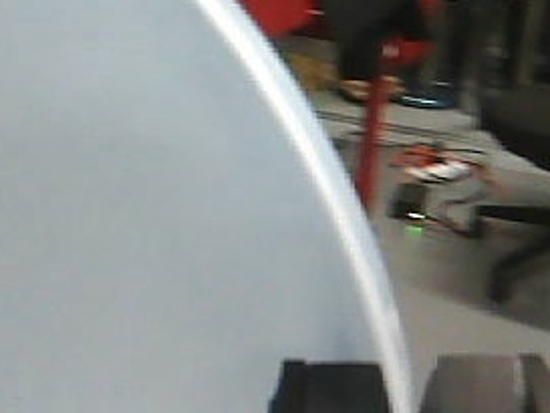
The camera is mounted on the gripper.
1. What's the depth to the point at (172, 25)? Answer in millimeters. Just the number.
122
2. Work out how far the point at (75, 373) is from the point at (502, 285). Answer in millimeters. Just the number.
2231
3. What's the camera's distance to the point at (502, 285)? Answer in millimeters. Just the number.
2308
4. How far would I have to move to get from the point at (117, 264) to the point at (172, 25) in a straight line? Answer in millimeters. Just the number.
40
